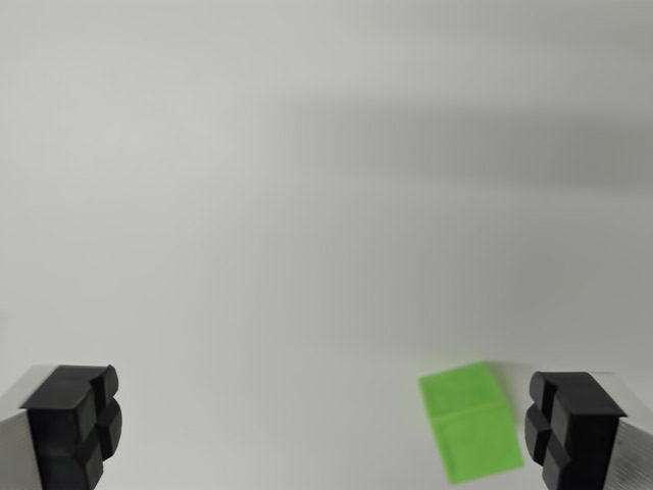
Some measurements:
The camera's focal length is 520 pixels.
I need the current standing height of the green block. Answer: 6.0 centimeters
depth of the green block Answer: 34.5 centimeters
